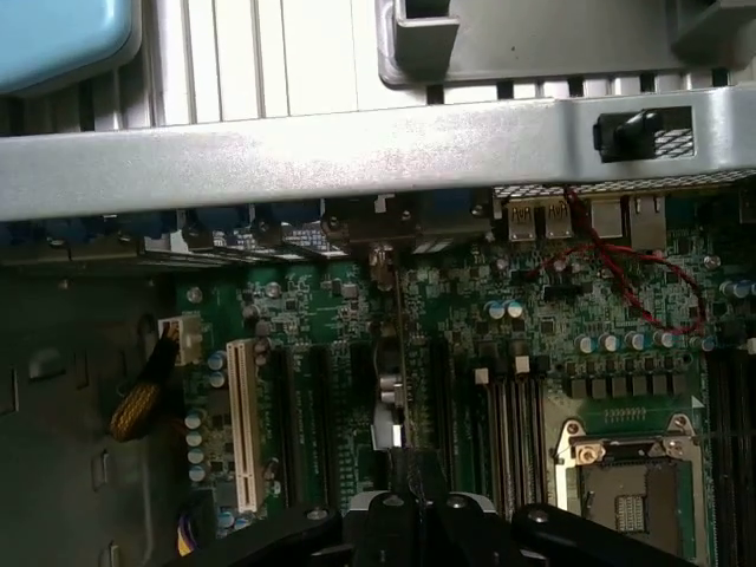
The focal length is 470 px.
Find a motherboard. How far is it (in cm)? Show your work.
Location: (497, 351)
Endpoints: (186, 404), (746, 377)
Apparent size = √((746 - 186)² + (404 - 377)²) = 561 px
Physical size ≈ 29.3 cm
Distance from the camera = focal length × physical size / apparent size = 470 × 29.3 / 561 = 24.5 cm
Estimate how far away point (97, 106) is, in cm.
25.8
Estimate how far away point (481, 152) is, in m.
0.091
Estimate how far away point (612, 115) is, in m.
0.091
